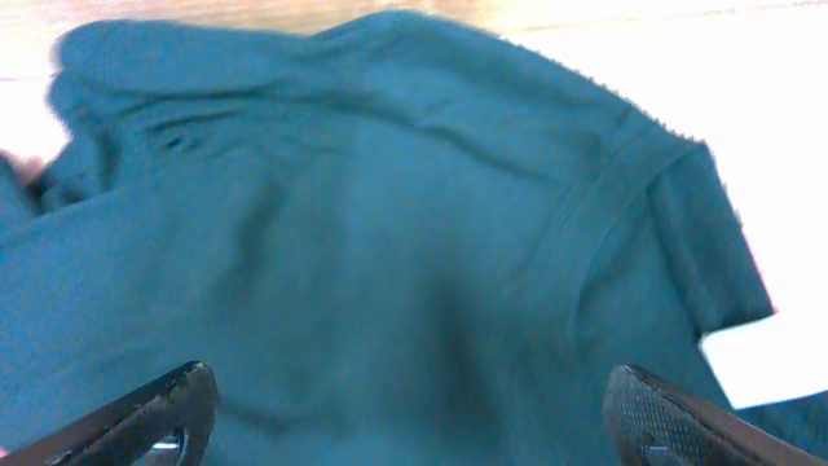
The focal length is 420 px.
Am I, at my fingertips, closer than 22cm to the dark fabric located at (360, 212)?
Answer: yes
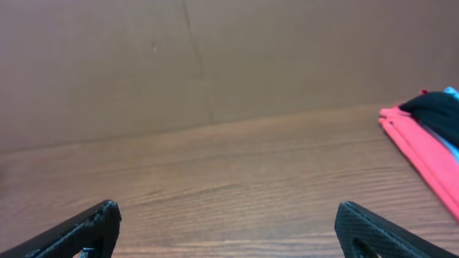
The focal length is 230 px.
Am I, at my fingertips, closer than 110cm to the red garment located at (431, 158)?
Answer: yes
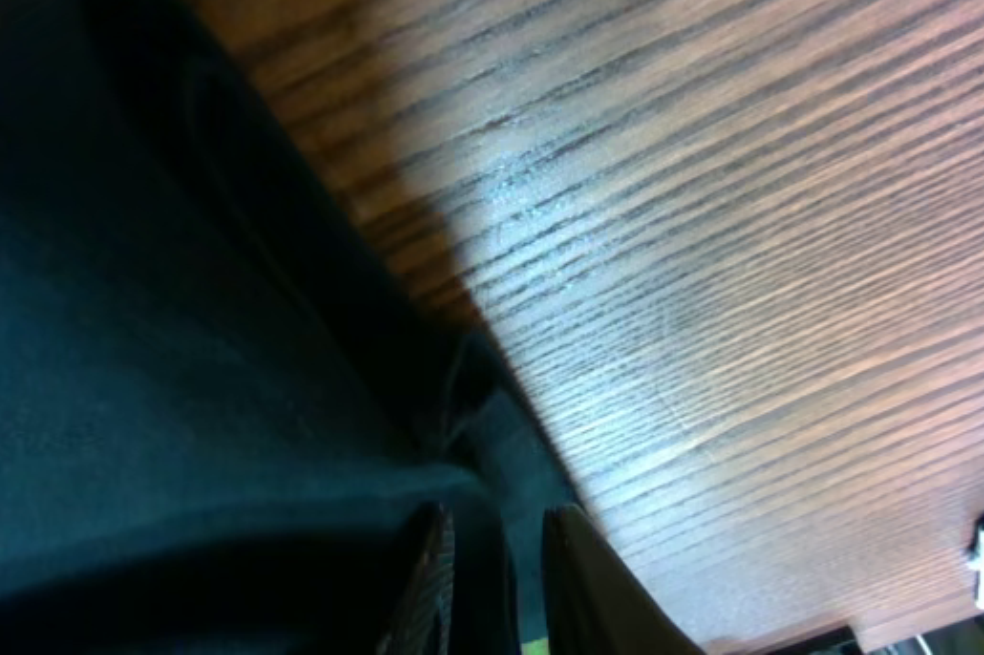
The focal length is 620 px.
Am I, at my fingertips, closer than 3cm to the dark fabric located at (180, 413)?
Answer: no
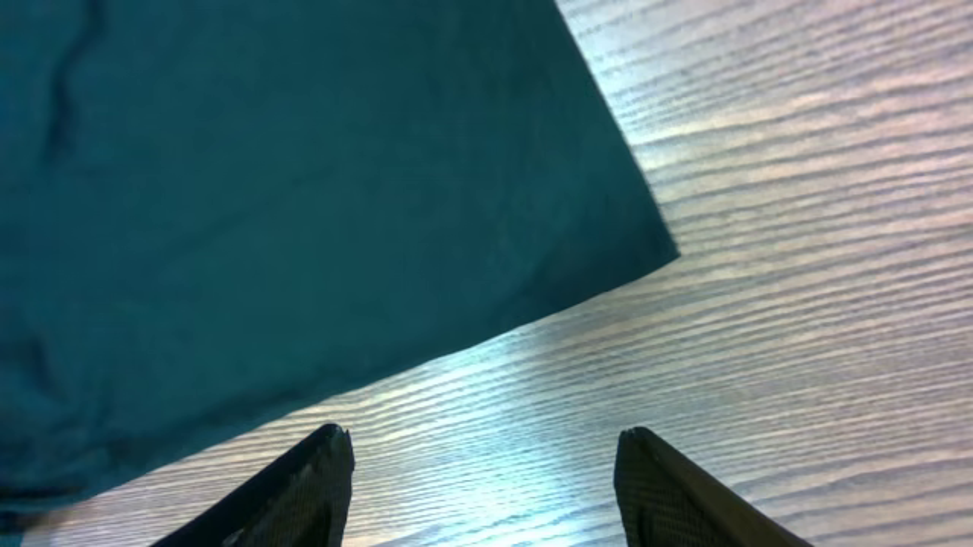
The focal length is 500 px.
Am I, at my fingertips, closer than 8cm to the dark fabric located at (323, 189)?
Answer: no
